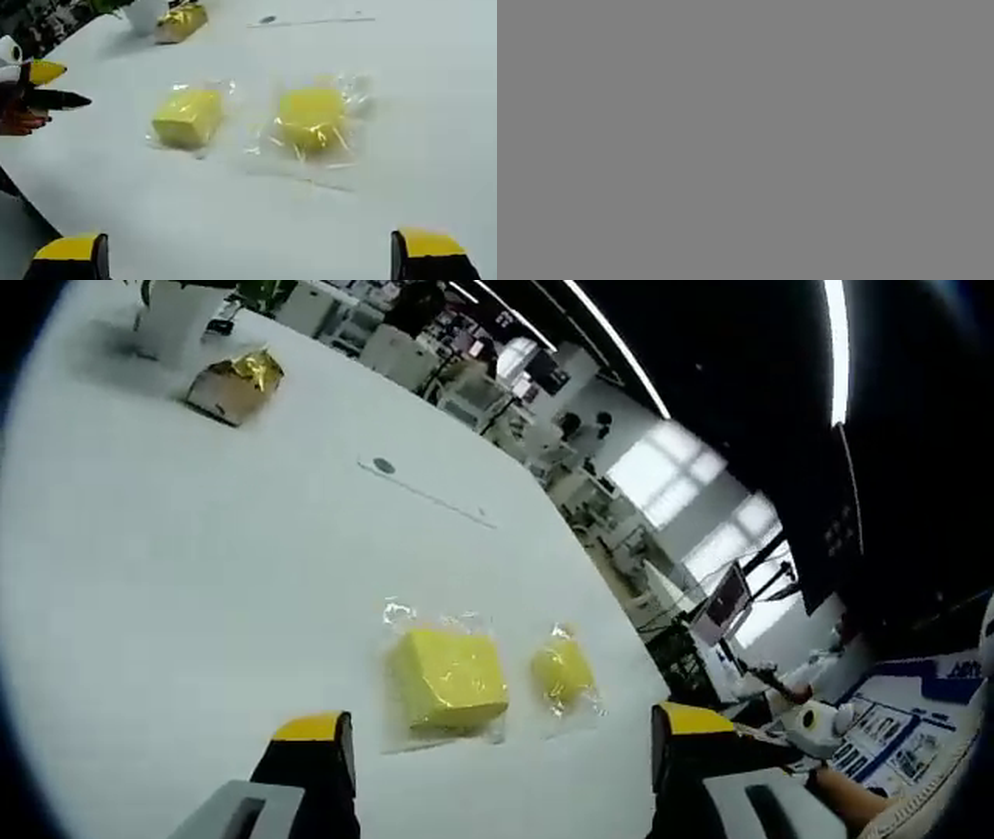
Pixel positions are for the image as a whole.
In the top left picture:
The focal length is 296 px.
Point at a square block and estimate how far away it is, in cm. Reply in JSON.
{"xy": [186, 117], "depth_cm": 39.0}
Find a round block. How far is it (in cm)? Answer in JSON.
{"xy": [312, 117], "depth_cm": 31.6}
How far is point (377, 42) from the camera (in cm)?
46.1
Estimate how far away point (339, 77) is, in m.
0.418
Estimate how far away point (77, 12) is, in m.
4.607
